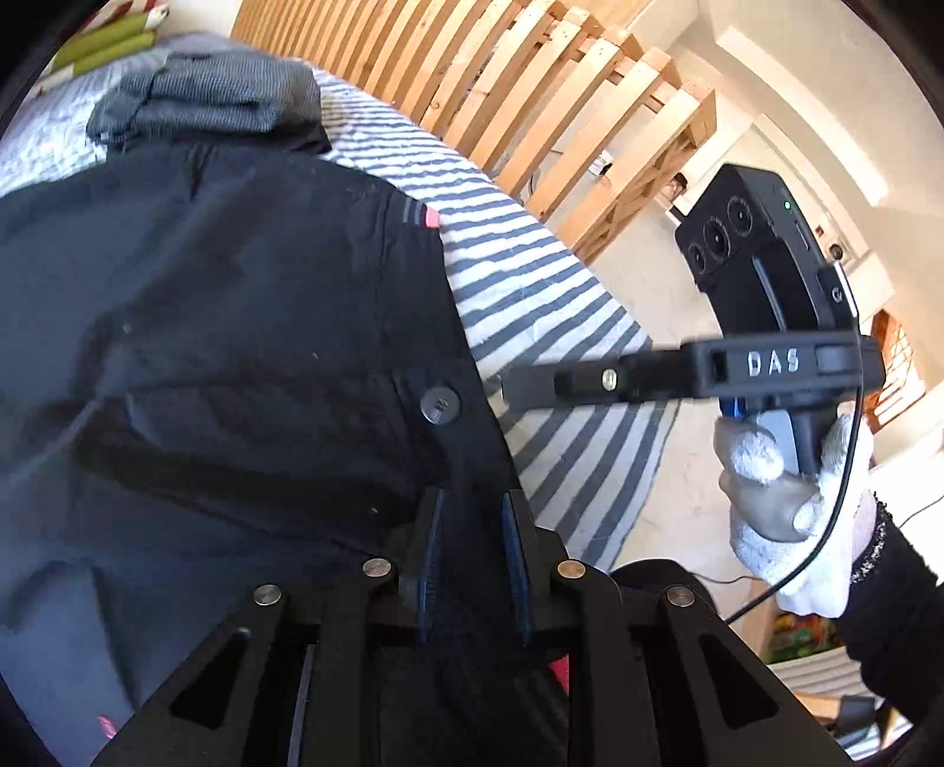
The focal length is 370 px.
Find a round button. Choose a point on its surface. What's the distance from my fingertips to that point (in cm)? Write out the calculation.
Where the fingertips would meet: pixel (470, 502), depth: about 13.1 cm
Round button: pixel (440, 406), depth: about 16.9 cm
Ahead = object depth - fingertip depth = 16.9 - 13.1 = 3.8 cm
Right of the fingertips: about -1.4 cm
Down from the fingertips: about -3.5 cm
Straight-line distance = sqrt(ahead^2 + right^2 + down^2) = sqrt(3.8^2 + (-1.4)^2 + (-3.5)^2) = 5.4 cm
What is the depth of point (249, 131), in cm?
20.3
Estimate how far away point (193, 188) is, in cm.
16.4
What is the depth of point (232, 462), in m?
0.120
